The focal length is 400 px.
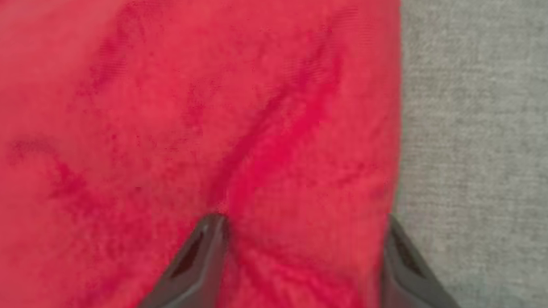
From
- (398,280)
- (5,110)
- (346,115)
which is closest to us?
(398,280)

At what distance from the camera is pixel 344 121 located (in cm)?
9.9

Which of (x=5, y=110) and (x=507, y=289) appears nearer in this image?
(x=507, y=289)

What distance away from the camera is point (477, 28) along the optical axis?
104mm

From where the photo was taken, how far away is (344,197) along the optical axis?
9.3 cm

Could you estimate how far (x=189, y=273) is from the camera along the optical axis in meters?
0.084

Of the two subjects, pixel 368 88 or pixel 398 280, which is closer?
pixel 398 280

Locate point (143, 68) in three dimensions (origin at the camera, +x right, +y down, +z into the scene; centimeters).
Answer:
(-3.7, -2.4, 11.5)

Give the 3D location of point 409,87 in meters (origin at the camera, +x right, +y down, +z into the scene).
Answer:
(0.035, -0.017, 0.102)

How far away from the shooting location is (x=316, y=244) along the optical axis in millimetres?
92

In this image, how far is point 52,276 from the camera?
10.5cm

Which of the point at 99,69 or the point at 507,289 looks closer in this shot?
the point at 507,289

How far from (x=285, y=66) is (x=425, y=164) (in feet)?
0.143

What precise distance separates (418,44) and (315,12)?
0.028 meters

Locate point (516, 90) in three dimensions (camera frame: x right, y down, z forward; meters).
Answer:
(0.059, -0.015, 0.097)

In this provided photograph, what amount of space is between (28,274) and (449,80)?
0.123 meters

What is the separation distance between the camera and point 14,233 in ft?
0.362

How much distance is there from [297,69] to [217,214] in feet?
0.141

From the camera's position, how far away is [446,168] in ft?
0.311

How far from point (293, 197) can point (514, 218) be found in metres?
0.051

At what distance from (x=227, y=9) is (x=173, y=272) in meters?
0.072

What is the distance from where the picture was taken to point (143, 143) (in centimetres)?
10.9

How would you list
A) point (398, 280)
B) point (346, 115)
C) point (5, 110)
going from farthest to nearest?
point (5, 110) → point (346, 115) → point (398, 280)
